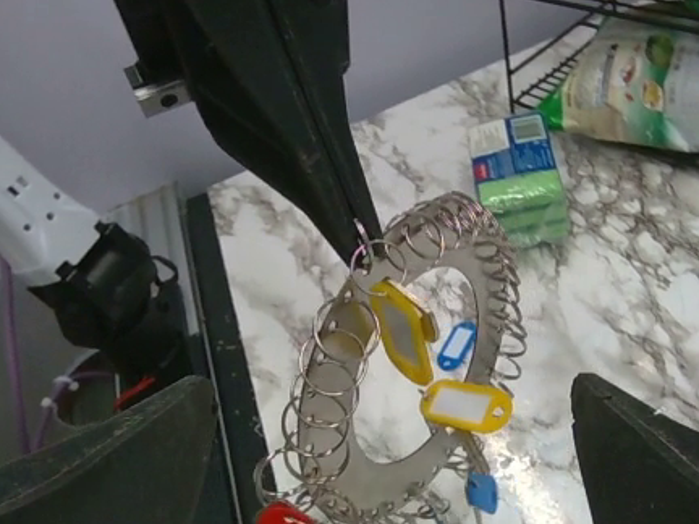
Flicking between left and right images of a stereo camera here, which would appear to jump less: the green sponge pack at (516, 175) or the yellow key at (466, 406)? the green sponge pack
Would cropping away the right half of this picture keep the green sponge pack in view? no
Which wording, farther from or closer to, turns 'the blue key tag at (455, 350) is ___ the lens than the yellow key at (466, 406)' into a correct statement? farther from
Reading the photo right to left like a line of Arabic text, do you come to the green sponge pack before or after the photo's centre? before
